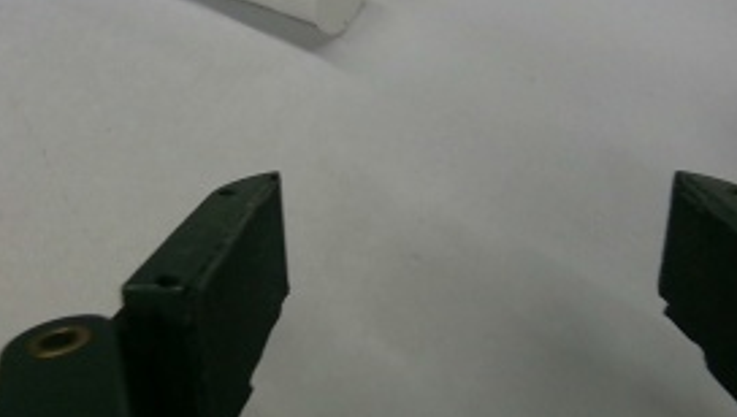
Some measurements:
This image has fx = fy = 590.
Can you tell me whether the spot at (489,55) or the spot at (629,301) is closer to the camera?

The spot at (629,301).

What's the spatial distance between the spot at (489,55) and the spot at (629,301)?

2.9 inches.

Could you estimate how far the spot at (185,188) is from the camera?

5.7 inches.

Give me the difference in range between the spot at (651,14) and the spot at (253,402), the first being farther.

1.5 inches.

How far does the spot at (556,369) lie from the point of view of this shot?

4.6 inches.

